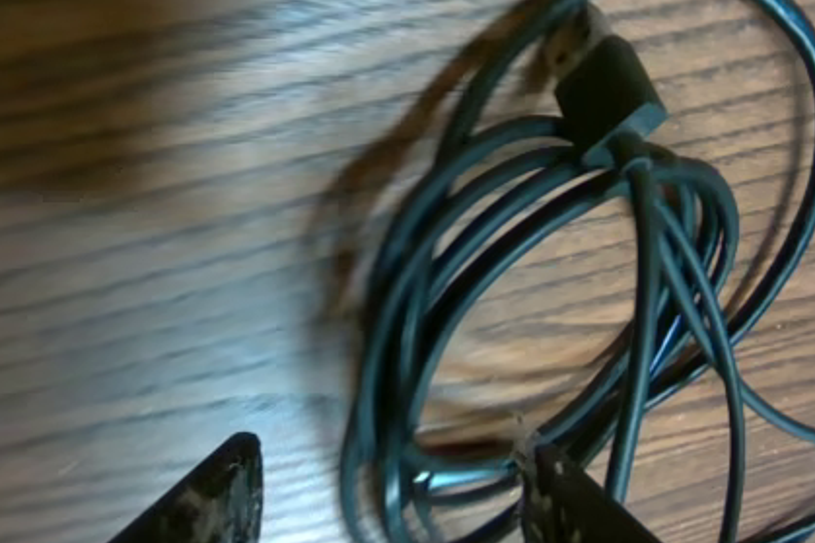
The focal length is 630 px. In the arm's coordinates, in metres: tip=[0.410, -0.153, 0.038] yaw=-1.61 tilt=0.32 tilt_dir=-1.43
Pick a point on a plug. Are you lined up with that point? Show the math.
Plug: at (609, 102)
Going straight down, the gripper lands at: (331, 325)
Error right in the image ≈ 0.050 m
Error up in the image ≈ 0.048 m
Image right, in the arm's axes = (cos(yaw), sin(yaw)) = (cos(-1.61), sin(-1.61)) = (-0.039, -0.999)
Image up, in the arm's axes = (-sin(yaw), cos(yaw)) = (0.999, -0.039)
Move = error right · image right + error up · image up = 0.050 · (-0.039, -0.999) + 0.048 · (0.999, -0.039) = (0.046, -0.052) m
Target = tip + move = (0.410, -0.153) + (0.046, -0.052) = (0.456, -0.205) m
Length of the move = √(0.046² + (-0.052)²) = 0.069 m
Lined up (within 0.02 m)? 0.069 ≥ 0.02, so no
